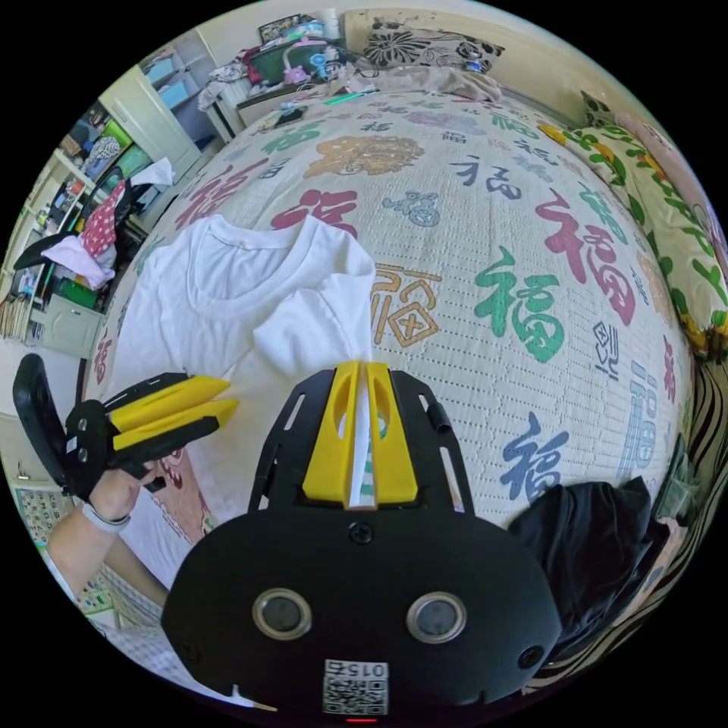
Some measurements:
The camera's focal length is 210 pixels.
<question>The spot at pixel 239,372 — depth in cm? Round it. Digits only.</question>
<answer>18</answer>
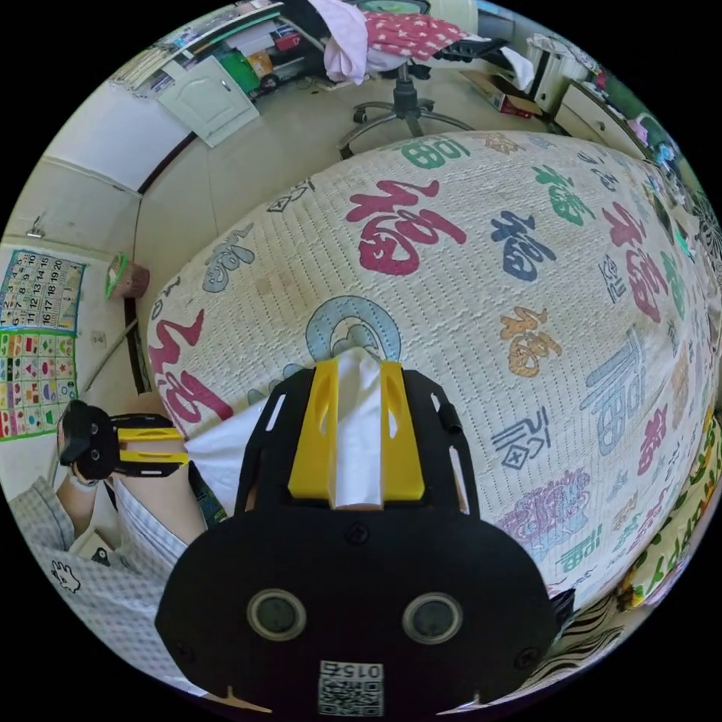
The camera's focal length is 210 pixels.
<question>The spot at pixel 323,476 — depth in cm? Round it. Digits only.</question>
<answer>6</answer>
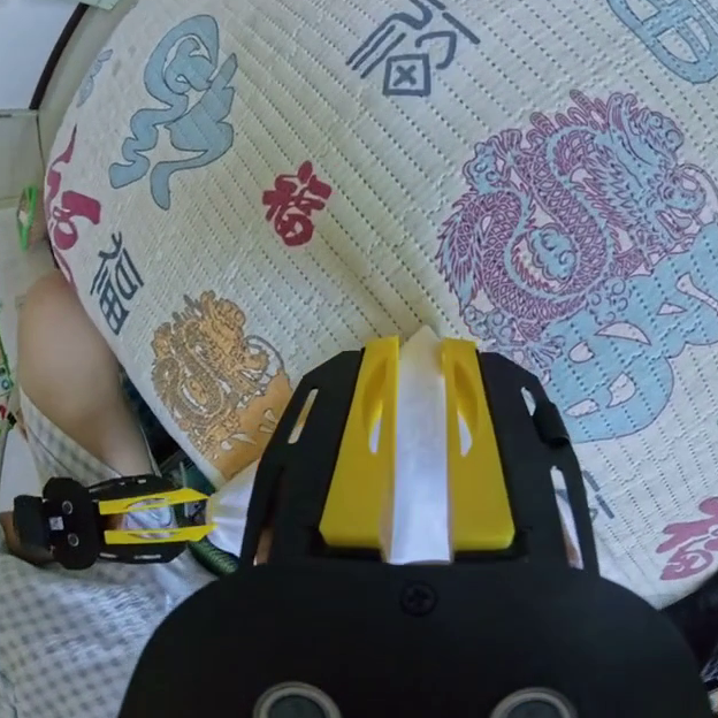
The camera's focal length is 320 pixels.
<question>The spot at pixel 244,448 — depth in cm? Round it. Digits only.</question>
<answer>28</answer>
